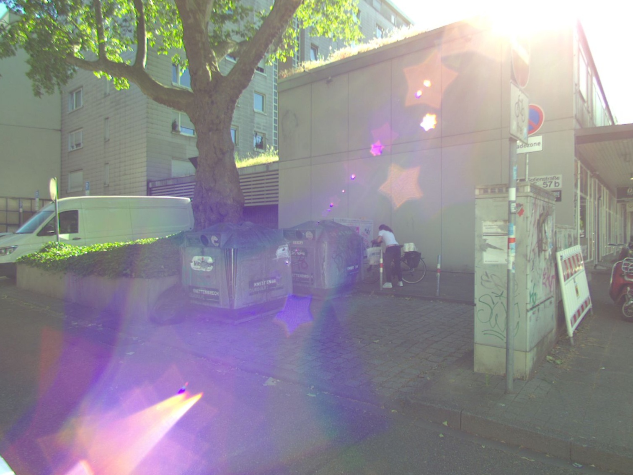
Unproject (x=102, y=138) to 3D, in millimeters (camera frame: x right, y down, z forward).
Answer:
(-13567, -6054, 25880)

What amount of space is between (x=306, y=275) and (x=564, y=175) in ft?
22.9

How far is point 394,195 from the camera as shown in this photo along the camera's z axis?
1343 cm

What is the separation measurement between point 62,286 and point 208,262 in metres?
4.66

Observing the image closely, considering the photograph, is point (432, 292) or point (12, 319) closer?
point (12, 319)

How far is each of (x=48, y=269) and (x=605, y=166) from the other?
1677cm

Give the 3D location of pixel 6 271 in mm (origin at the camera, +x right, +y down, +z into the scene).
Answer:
(-8764, 933, 11518)

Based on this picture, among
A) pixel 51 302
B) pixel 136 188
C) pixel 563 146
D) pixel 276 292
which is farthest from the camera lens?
pixel 136 188

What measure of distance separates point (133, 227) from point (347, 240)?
8845mm

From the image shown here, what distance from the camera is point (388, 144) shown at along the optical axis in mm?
13515

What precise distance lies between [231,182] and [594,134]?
369 inches

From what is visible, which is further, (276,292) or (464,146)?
(464,146)

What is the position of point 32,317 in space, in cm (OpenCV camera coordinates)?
(-544, 148, 785)

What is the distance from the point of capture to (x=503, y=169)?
11423 millimetres

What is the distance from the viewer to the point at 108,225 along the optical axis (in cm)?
1372

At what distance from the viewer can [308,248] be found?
8718 millimetres

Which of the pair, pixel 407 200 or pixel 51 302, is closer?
pixel 51 302

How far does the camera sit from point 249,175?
17.8 meters

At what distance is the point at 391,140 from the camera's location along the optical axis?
13487 mm

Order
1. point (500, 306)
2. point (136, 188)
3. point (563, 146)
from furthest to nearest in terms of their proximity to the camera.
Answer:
1. point (136, 188)
2. point (563, 146)
3. point (500, 306)

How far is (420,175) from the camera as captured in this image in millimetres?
12878

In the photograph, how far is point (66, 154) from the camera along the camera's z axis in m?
29.3

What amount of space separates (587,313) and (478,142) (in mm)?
6295
